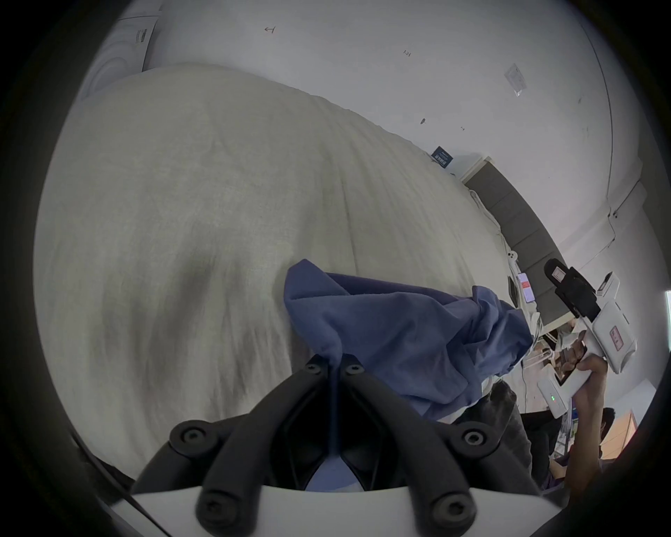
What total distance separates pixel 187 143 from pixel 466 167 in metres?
1.682

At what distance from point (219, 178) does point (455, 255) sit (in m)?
0.444

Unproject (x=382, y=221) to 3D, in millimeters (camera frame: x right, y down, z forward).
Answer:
(68, -70, 281)

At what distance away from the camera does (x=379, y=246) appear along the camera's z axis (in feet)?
0.808

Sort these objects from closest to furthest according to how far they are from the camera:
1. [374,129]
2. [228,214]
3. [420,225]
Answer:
[228,214] < [420,225] < [374,129]

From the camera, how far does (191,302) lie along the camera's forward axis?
0.364 ft

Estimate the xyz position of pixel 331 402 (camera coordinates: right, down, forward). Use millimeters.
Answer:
(-2, 65, 83)

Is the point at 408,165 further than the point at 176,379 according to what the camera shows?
Yes

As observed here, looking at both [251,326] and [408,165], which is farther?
[408,165]

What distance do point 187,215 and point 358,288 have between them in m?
0.166

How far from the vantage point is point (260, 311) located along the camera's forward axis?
13.5 cm

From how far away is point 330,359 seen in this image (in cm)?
10.3

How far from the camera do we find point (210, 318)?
11.4 cm

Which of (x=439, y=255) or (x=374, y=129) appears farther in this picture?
(x=374, y=129)

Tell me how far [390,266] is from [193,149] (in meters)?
0.288

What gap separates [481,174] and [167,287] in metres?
1.659

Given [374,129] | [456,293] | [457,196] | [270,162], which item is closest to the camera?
[270,162]

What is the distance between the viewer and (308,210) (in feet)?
0.701

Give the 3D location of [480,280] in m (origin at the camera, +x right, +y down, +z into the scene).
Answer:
(0.357, 0.028, 0.410)

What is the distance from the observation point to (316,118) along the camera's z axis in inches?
16.15

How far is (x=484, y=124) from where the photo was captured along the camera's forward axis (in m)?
0.851

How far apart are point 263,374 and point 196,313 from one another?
61 millimetres

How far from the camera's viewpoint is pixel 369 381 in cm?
7.7
